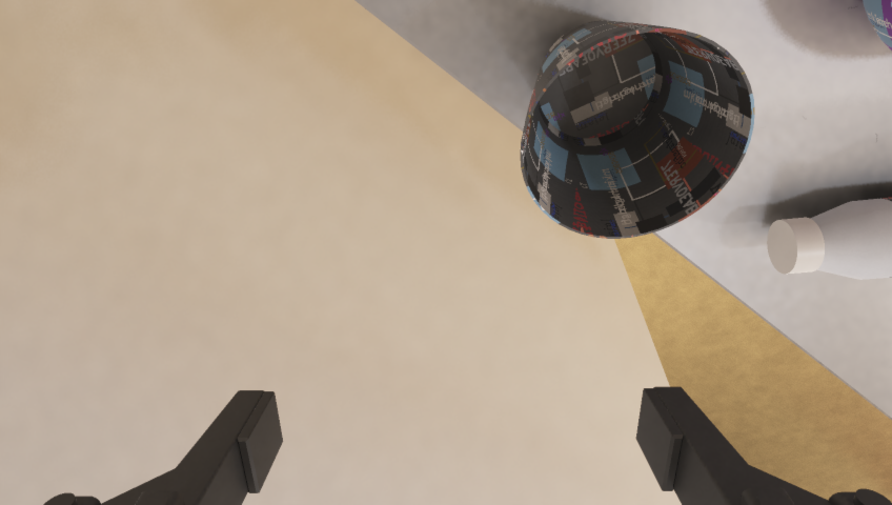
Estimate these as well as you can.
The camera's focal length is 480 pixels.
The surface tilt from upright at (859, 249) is 60 degrees.
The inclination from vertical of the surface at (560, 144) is 11 degrees.
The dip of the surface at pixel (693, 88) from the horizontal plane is 80 degrees.
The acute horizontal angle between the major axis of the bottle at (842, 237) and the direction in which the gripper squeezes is 8 degrees.
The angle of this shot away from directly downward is 37 degrees.
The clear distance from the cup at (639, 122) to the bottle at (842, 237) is 9.8 centimetres.
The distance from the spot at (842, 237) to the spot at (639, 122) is 12.3 centimetres.
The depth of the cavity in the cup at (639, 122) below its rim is 7.0 centimetres.
